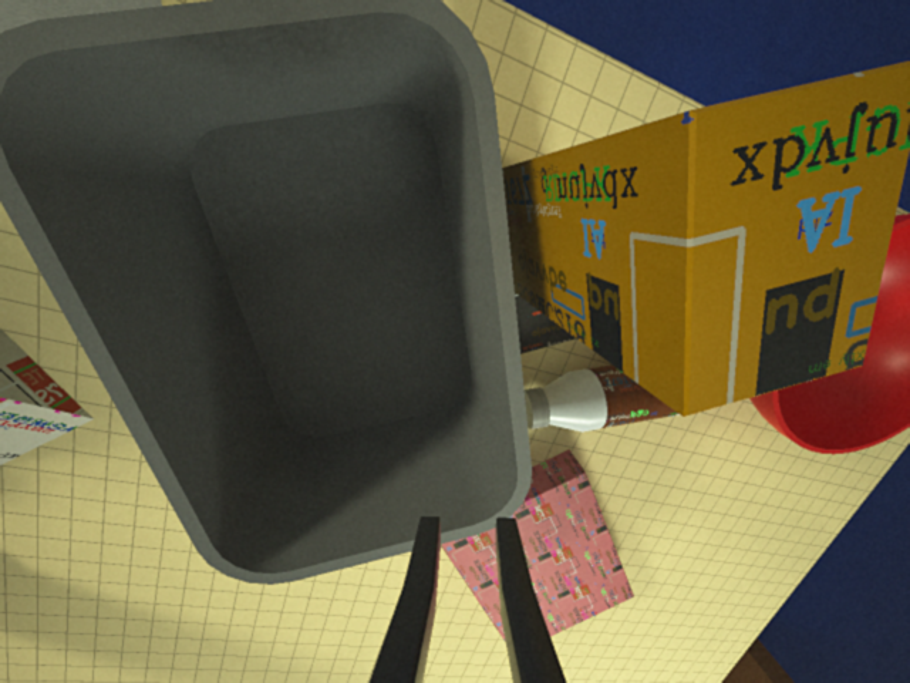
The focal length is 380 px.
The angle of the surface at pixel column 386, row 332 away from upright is 90 deg.
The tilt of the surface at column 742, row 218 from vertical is 90 deg.
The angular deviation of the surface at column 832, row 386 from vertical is 37 deg.
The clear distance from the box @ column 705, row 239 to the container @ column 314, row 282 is 14 mm.
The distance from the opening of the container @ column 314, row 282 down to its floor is 113 mm.
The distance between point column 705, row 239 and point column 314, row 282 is 223 mm.
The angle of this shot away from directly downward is 22 deg.
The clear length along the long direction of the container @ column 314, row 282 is 208 mm.
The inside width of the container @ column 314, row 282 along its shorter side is 143 mm.
